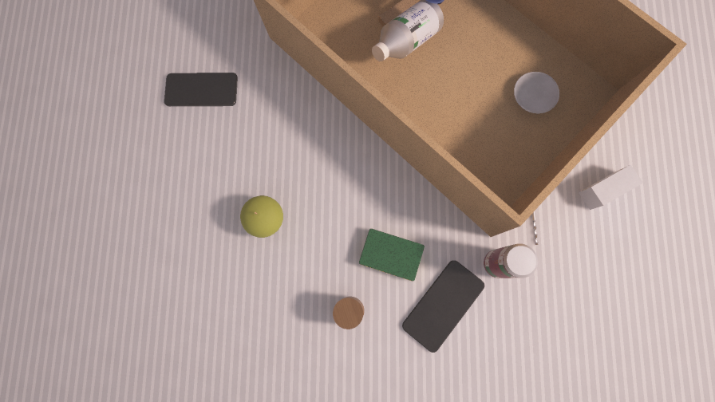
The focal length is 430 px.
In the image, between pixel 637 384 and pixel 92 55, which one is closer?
pixel 637 384

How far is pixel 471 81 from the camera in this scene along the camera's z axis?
864 mm

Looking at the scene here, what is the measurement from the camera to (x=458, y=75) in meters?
0.868

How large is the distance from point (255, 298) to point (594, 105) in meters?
0.749

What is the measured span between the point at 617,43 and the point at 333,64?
505 mm

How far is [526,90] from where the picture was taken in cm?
85.2

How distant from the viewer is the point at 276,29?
817 millimetres

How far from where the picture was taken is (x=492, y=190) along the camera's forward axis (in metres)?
0.823

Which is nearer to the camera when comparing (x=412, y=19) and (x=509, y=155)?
(x=412, y=19)

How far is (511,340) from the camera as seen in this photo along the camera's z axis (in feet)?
2.548

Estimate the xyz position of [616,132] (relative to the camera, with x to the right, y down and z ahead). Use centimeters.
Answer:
(49.9, -13.3, 83.7)

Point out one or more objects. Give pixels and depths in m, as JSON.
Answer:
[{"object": "bottle", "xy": [408, 30], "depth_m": 0.770}, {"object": "phone", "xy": [443, 305], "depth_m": 0.784}, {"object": "sponge", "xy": [392, 254], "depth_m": 0.788}, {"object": "cylinder", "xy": [348, 313], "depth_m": 0.732}]

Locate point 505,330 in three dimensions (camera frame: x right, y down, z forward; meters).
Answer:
(0.266, 0.233, 0.780)

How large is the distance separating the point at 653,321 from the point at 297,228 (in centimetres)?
66.4

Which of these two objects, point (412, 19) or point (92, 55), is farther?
point (92, 55)

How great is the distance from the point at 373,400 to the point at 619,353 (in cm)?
44.1

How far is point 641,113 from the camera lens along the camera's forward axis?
841mm

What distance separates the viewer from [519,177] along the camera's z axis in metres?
0.826
